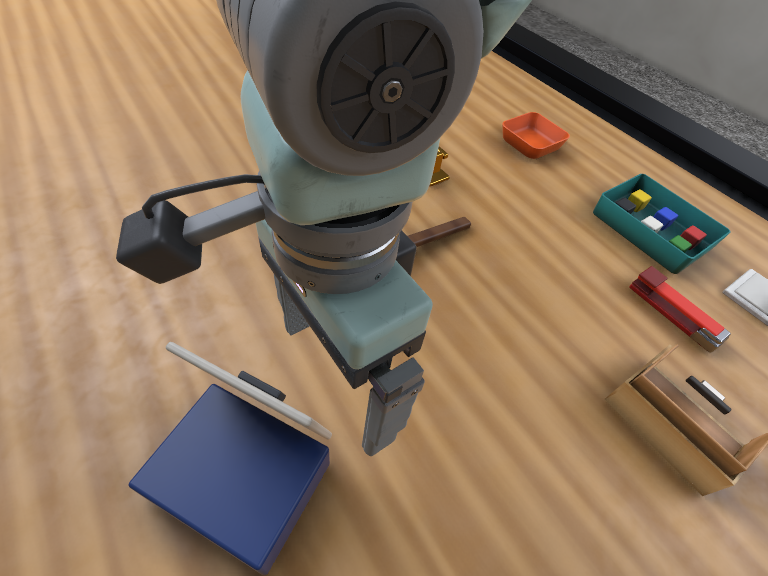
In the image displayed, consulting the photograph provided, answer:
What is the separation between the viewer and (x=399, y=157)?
0.144m

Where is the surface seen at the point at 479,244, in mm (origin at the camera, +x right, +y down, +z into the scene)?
(159, -73, 718)

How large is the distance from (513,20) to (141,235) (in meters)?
0.153

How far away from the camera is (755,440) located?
0.499m

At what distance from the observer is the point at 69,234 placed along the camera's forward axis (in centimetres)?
65.2

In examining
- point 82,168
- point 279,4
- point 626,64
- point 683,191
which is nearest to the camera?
point 279,4

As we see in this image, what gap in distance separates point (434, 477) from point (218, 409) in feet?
0.812

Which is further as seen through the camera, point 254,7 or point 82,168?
point 82,168

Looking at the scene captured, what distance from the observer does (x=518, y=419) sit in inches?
21.04

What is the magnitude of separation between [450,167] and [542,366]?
0.437 metres

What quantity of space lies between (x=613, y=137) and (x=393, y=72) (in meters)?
1.033

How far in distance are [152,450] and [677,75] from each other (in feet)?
13.179

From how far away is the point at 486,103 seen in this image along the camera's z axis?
1010 mm

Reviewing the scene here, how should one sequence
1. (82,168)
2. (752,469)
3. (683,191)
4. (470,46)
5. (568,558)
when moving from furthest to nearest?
(683,191), (82,168), (752,469), (568,558), (470,46)

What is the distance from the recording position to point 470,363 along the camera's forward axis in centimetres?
57.7

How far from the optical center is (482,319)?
0.624 m

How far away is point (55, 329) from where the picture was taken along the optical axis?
553 mm

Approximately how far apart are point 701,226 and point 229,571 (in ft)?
2.885

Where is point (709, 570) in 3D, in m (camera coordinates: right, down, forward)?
(0.341, 0.296, 0.451)

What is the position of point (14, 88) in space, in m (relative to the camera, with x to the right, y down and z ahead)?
(-0.751, -0.405, 0.875)

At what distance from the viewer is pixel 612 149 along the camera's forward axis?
936 millimetres

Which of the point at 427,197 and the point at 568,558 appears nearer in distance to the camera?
the point at 568,558

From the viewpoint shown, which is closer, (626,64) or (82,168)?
(82,168)
